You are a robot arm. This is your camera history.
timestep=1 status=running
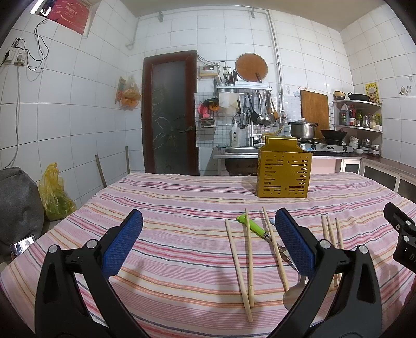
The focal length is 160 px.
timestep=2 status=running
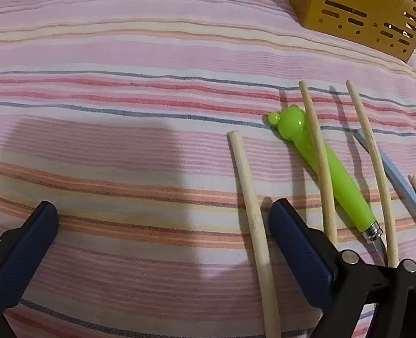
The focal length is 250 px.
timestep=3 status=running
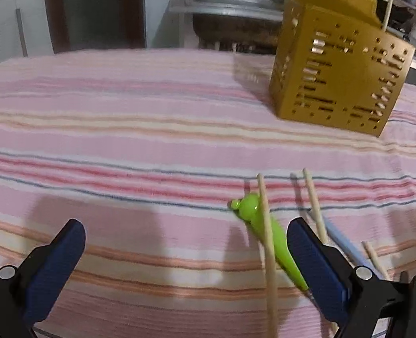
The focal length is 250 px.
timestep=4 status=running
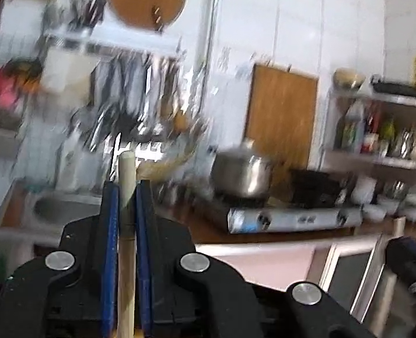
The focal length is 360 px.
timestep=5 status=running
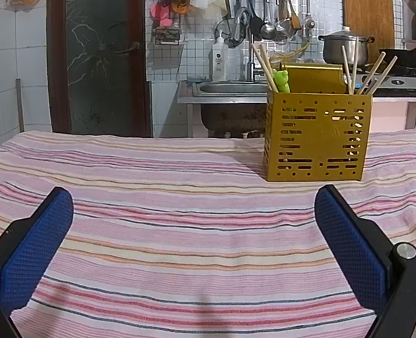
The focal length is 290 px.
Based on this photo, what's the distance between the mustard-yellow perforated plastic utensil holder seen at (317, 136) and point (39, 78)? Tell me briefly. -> approx 1.75 m
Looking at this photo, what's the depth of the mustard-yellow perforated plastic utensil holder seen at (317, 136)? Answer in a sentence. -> It's about 0.40 m away.
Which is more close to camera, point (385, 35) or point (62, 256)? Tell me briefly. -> Point (62, 256), by the look of it.
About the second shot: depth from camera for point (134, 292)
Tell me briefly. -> Depth: 0.09 m.
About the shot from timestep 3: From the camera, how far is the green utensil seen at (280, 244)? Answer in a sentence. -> That's 0.15 m.
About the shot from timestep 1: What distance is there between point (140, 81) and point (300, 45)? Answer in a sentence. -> I get 2.11 m.
